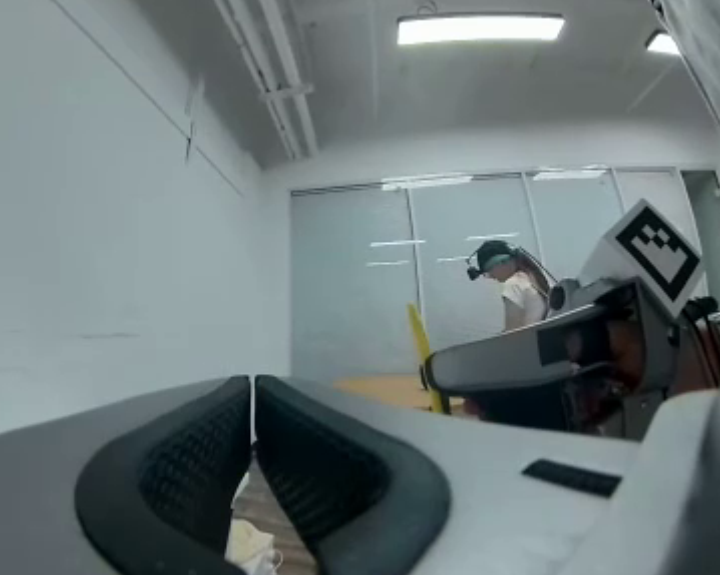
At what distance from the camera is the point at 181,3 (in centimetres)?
115.5

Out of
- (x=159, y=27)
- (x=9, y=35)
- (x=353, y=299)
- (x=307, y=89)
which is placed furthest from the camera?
(x=353, y=299)

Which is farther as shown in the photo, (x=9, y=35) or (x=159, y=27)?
(x=159, y=27)

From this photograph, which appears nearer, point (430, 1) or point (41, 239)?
point (41, 239)

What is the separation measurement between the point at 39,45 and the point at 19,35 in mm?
80

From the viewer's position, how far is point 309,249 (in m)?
2.634

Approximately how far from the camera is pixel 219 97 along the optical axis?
177.7 centimetres

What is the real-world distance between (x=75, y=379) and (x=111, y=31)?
4.513 ft

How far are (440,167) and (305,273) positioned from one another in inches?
60.40

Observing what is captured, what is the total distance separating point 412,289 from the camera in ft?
8.455

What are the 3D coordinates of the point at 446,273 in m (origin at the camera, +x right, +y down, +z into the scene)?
(0.704, -0.104, 2.591)

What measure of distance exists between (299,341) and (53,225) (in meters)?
2.095

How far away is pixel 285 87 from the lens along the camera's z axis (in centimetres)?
180.3

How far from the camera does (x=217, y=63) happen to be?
1.713m

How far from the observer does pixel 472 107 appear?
8.989 ft

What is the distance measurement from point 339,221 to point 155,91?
186.3 centimetres

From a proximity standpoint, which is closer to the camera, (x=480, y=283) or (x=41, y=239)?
(x=41, y=239)

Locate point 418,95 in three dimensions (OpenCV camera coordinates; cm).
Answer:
(69.1, -185.5, 275.7)

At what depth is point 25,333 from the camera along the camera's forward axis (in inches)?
19.20

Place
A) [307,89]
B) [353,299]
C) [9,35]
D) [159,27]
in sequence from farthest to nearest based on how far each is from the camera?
[353,299] > [307,89] > [159,27] > [9,35]

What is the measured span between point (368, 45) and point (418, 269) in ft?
6.953

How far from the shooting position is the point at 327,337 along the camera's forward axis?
253.6cm

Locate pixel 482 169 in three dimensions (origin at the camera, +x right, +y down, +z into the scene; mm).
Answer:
(1143, -1003, 2678)
